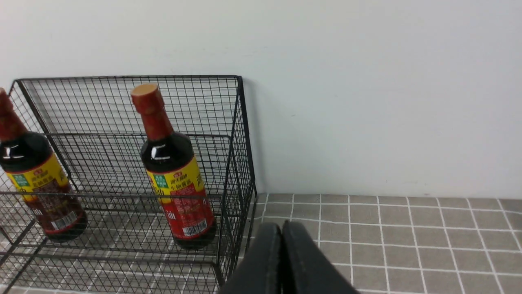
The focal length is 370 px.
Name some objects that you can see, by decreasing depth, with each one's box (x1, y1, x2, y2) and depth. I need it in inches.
- black wire basket: [0, 76, 257, 293], 24.7 in
- dark sauce bottle: [0, 88, 87, 243], 18.9 in
- dark sauce bottle: [131, 84, 217, 250], 17.5 in

